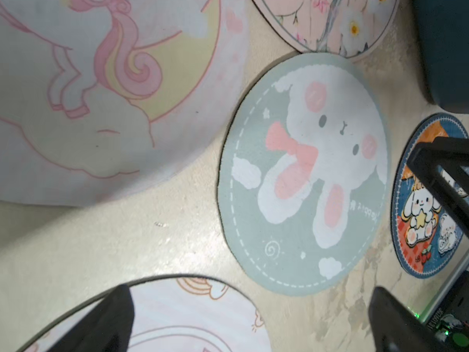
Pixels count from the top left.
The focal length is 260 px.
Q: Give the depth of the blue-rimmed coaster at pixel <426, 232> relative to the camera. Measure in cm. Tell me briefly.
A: It's 29.4 centimeters away.
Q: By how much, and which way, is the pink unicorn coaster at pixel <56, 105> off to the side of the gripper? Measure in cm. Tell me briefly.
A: My estimate is 9.2 centimeters left.
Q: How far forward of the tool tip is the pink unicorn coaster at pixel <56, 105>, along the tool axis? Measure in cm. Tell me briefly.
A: I'd say 5.3 centimeters.
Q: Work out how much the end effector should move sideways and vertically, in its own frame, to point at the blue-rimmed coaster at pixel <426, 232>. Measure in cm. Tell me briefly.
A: The gripper should go 19.1 centimeters right and 12.0 centimeters down.
